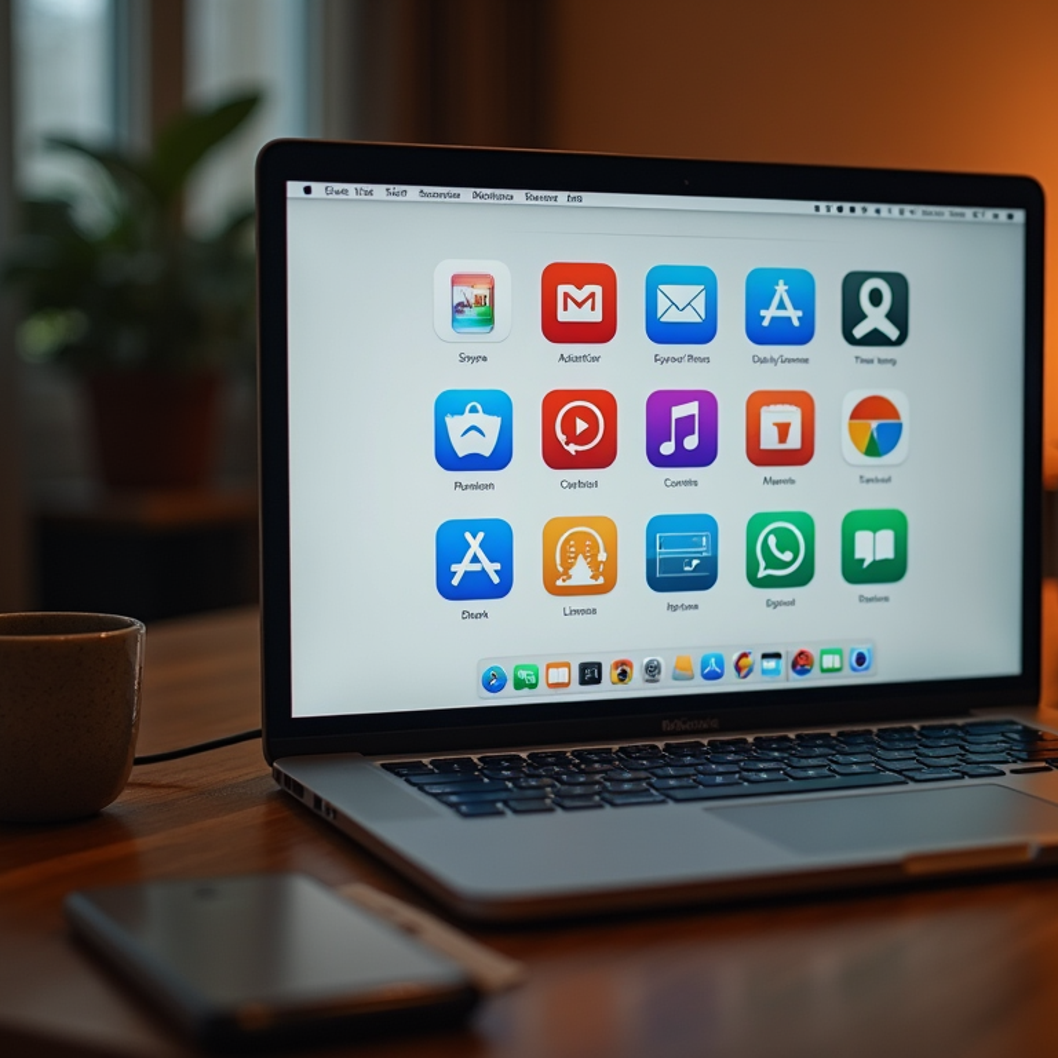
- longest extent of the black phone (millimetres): 119
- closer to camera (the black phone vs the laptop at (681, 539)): black phone
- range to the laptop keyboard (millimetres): 884
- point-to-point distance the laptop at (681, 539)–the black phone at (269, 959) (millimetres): 327
